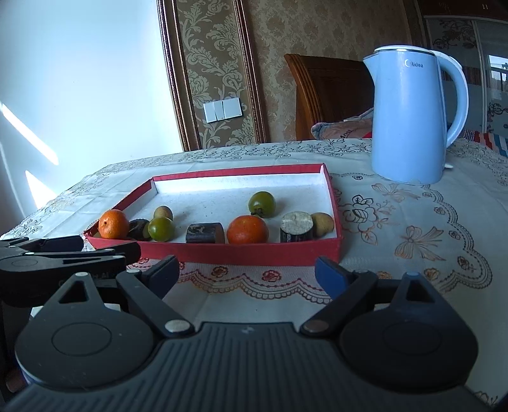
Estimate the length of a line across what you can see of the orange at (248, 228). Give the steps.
Actual size: about 4.2 cm
Edges: (227, 230), (267, 228)
Size in pixels = sqrt((267 - 227)^2 + (230 - 228)^2) = 40 px
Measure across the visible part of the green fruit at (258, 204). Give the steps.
Actual size: about 3.4 cm
Edges: (248, 204), (275, 204)
Size in pixels = 275 - 248 = 27 px
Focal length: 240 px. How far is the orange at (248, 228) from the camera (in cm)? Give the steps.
Depth = focal length * actual size / size in pixels = 240 * 4.2 / 40 = 25.2 cm
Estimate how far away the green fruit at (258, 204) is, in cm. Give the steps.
Depth = focal length * actual size / size in pixels = 240 * 3.4 / 27 = 30.2 cm
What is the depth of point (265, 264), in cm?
22.4
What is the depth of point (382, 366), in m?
0.037
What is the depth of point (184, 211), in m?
0.358
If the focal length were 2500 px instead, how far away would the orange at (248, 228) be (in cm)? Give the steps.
Depth = focal length * actual size / size in pixels = 2500 * 4.2 / 40 = 262.5 cm
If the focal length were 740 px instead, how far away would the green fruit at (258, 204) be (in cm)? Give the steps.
Depth = focal length * actual size / size in pixels = 740 * 3.4 / 27 = 93.2 cm
